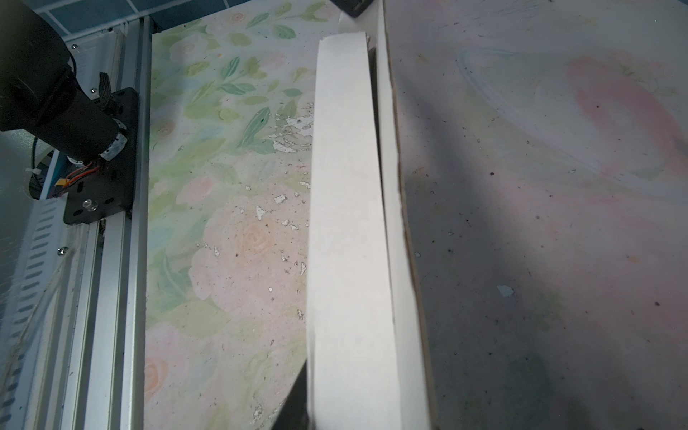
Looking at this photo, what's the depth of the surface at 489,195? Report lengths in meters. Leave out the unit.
0.235

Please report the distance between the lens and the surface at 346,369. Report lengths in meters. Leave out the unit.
0.063

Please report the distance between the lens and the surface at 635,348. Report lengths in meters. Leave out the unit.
0.175

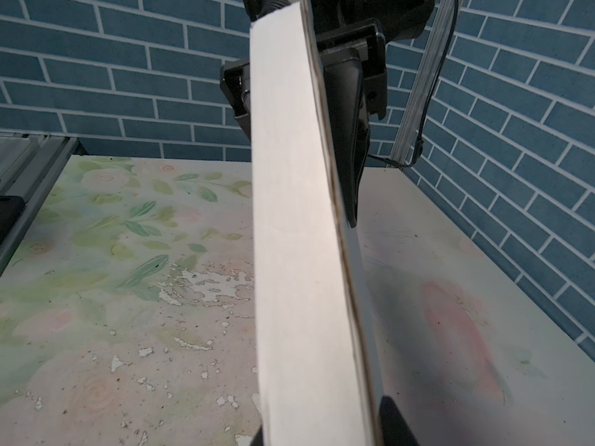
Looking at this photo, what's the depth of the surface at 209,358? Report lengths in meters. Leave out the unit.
0.301

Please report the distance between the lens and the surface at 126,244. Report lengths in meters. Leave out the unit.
0.413

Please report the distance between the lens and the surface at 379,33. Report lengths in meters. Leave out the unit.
0.167

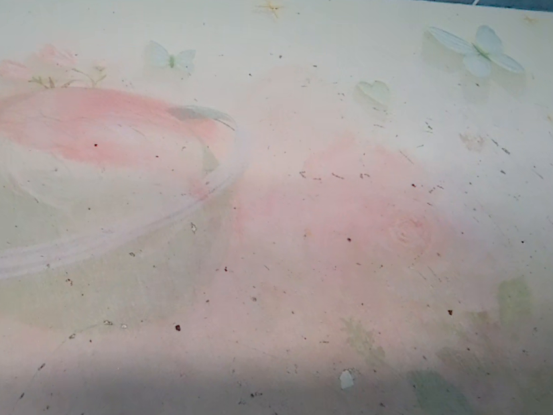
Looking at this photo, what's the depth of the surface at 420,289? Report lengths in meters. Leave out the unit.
0.345

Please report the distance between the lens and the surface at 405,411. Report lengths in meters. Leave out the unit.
0.276

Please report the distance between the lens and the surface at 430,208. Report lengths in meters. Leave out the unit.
0.406

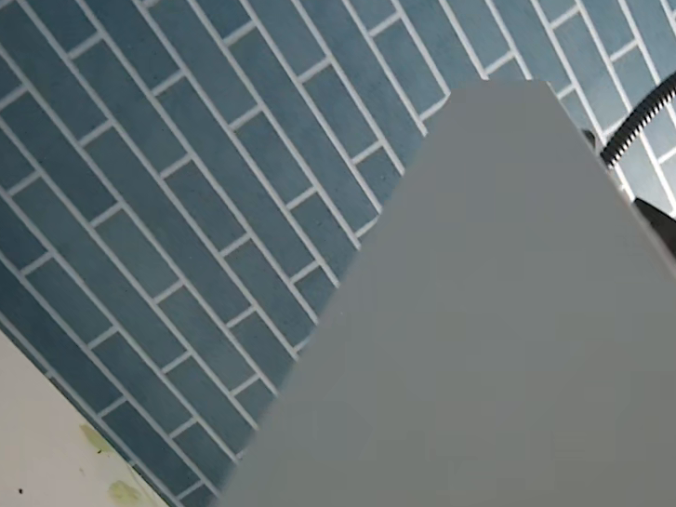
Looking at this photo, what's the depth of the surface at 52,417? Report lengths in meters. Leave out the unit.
0.629

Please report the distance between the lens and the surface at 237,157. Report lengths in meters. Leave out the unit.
0.666

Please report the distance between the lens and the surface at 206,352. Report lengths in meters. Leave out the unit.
0.724

